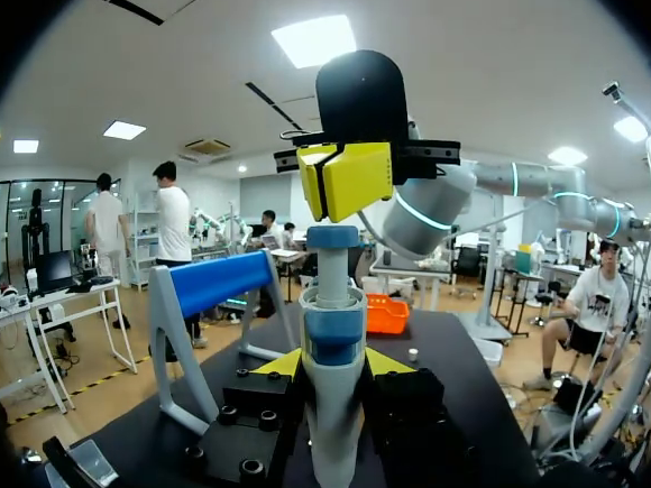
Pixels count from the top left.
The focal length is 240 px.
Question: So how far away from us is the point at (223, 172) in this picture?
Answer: 5.45 m.

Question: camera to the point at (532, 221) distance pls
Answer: 4.31 m.

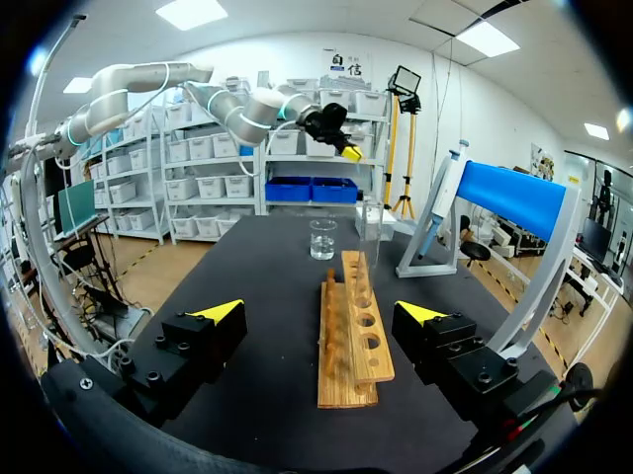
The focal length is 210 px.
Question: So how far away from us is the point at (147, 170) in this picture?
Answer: 1.69 m.

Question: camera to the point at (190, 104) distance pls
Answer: 1.54 m.

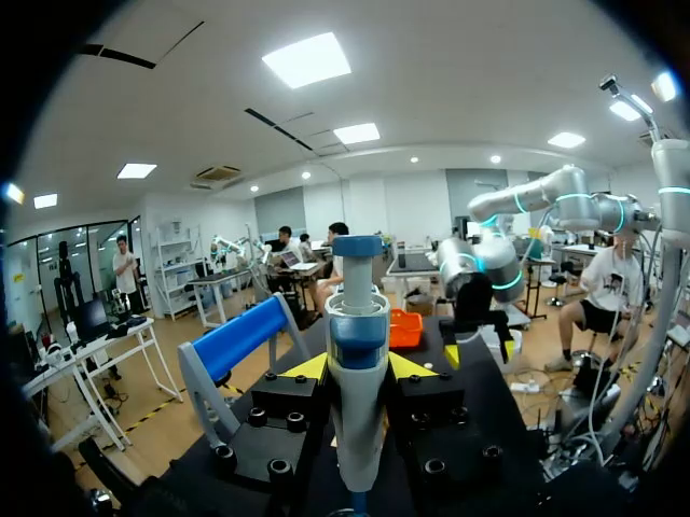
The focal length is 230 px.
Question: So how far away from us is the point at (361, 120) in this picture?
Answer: 2.56 m.

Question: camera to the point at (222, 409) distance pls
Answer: 0.25 m.

